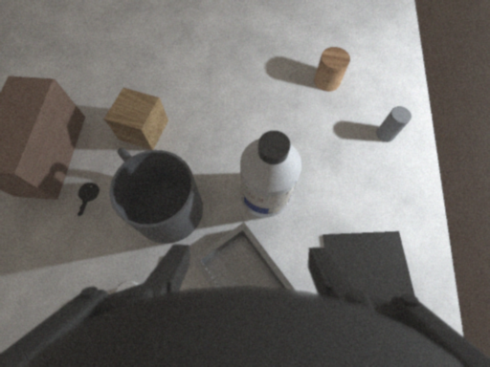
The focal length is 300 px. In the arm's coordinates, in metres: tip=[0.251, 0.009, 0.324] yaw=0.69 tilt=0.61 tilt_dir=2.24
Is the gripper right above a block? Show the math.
Block: at (137, 118)
Going straight down, the gripper lands at: (245, 290)
Error right in the image ≈ -0.142 m
Error up in the image ≈ 0.197 m
Image right, in the arm's axes = (cos(yaw), sin(yaw)) = (cos(0.69), sin(0.69)) = (0.771, 0.637)
Image up, in the arm's axes = (-sin(yaw), cos(yaw)) = (-0.637, 0.771)
Move = error right × image right + error up × image up = -0.142 × (0.771, 0.637) + 0.197 × (-0.637, 0.771) = (-0.235, 0.061) m
New position = tip + move = (0.251, 0.009) + (-0.235, 0.061) = (0.016, 0.070) m
Distance to move = √((-0.235)² + 0.061²) = 0.243 m
Lined up (within 0.02 m)? 0.243 ≥ 0.02, so no
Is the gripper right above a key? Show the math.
Key: at (87, 195)
Going straight down, the gripper lands at: (245, 290)
Error right in the image ≈ -0.208 m
Error up in the image ≈ 0.112 m
Image right, in the arm's axes = (cos(yaw), sin(yaw)) = (cos(0.69), sin(0.69)) = (0.771, 0.637)
Image up, in the arm's axes = (-sin(yaw), cos(yaw)) = (-0.637, 0.771)
Move = error right × image right + error up × image up = -0.208 × (0.771, 0.637) + 0.112 × (-0.637, 0.771) = (-0.232, -0.046) m
New position = tip + move = (0.251, 0.009) + (-0.232, -0.046) = (0.019, -0.037) m
Distance to move = √((-0.232)² + (-0.046)²) = 0.237 m
Lined up (within 0.02 m)? 0.237 ≥ 0.02, so no
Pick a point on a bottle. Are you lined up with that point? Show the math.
Bottle: at (269, 174)
Going straight down, the gripper lands at: (245, 290)
Error right in the image ≈ 0.019 m
Error up in the image ≈ 0.101 m
Image right, in the arm's axes = (cos(yaw), sin(yaw)) = (cos(0.69), sin(0.69)) = (0.771, 0.637)
Image up, in the arm's axes = (-sin(yaw), cos(yaw)) = (-0.637, 0.771)
Move = error right × image right + error up × image up = 0.019 × (0.771, 0.637) + 0.101 × (-0.637, 0.771) = (-0.050, 0.090) m
New position = tip + move = (0.251, 0.009) + (-0.050, 0.090) = (0.201, 0.099) m
Distance to move = √((-0.050)² + 0.090²) = 0.103 m
Lined up (within 0.02 m)? 0.103 ≥ 0.02, so no
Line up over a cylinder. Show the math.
Cylinder: at (393, 123)
Going straight down, the gripper lands at: (245, 290)
Error right in the image ≈ 0.188 m
Error up in the image ≈ 0.207 m
Image right, in the arm's axes = (cos(yaw), sin(yaw)) = (cos(0.69), sin(0.69)) = (0.771, 0.637)
Image up, in the arm's axes = (-sin(yaw), cos(yaw)) = (-0.637, 0.771)
Move = error right × image right + error up × image up = 0.188 × (0.771, 0.637) + 0.207 × (-0.637, 0.771) = (0.013, 0.279) m
New position = tip + move = (0.251, 0.009) + (0.013, 0.279) = (0.264, 0.288) m
Distance to move = √(0.013² + 0.279²) = 0.279 m
Lined up to begin with (within 0.02 m)? 0.279 ≥ 0.02, so no
